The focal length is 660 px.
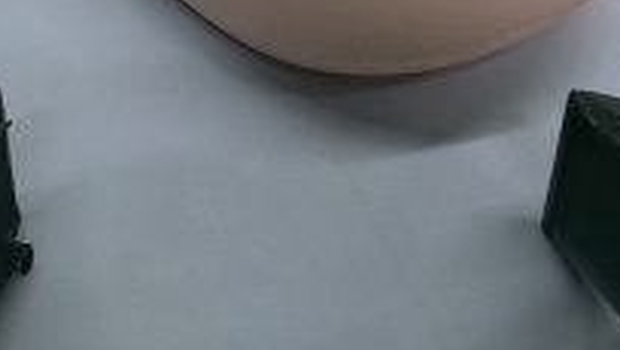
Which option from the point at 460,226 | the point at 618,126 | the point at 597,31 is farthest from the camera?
the point at 597,31

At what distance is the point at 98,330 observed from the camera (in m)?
0.091

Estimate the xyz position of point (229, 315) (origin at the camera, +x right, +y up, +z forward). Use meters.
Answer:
(-0.013, -0.022, 0.104)

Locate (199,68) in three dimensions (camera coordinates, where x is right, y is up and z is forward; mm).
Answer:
(-22, 21, 127)

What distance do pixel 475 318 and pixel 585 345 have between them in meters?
0.014

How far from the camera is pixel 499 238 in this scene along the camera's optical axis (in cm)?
10.2

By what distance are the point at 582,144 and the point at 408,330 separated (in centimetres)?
3.7

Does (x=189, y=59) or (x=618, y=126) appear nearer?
(x=618, y=126)

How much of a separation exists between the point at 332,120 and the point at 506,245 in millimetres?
38

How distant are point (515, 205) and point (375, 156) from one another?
25 millimetres

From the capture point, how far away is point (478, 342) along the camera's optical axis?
0.321 feet

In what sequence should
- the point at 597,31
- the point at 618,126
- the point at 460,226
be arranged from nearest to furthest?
the point at 618,126, the point at 460,226, the point at 597,31

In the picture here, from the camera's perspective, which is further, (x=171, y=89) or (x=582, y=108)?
(x=171, y=89)

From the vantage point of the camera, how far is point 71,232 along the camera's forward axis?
98 millimetres

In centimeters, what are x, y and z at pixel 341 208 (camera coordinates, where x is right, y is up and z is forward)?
(0.5, -0.6, 11.4)

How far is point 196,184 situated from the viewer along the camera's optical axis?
0.115 metres

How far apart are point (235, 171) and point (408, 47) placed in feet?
0.119

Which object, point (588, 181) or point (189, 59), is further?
point (189, 59)

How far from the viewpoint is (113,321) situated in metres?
0.093

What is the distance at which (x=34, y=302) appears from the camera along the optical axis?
0.093 metres

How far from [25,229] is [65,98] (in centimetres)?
2.6

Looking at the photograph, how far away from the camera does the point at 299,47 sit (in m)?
0.113

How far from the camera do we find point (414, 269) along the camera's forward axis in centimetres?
11.0
